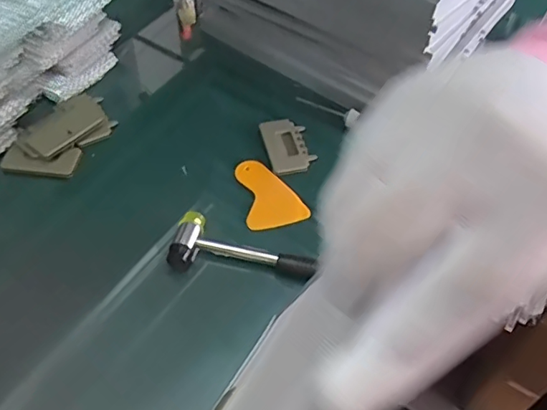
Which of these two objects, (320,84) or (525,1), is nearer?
(320,84)

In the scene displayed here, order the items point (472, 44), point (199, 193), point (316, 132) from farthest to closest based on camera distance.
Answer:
point (199, 193)
point (316, 132)
point (472, 44)

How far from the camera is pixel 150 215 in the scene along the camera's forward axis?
3.421ft

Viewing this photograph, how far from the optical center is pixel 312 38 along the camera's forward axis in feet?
2.267

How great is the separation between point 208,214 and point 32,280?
360mm

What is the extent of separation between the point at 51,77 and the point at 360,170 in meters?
0.637

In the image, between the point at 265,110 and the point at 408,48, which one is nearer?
the point at 408,48

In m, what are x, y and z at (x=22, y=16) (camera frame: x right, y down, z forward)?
(-0.291, -0.218, 0.624)

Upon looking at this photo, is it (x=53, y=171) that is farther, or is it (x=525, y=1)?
(x=525, y=1)

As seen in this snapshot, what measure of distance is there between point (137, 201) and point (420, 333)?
3.083 ft

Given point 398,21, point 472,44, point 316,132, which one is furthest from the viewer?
point 316,132

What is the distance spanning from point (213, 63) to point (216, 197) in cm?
29.0

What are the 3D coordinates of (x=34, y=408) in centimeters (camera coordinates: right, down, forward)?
(-38.8, 33.0, 87.3)

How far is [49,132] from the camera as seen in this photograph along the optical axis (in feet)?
2.101

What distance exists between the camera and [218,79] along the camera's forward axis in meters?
0.825

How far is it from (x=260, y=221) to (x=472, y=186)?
0.452 metres

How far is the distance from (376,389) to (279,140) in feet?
1.803

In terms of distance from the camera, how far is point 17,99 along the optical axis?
0.643m

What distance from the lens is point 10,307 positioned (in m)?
0.794

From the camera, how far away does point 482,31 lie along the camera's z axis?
70.3 cm

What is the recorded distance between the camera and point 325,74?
0.713 metres

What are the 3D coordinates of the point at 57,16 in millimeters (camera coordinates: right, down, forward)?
(-249, -218, 622)

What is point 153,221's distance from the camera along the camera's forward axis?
104.8 cm
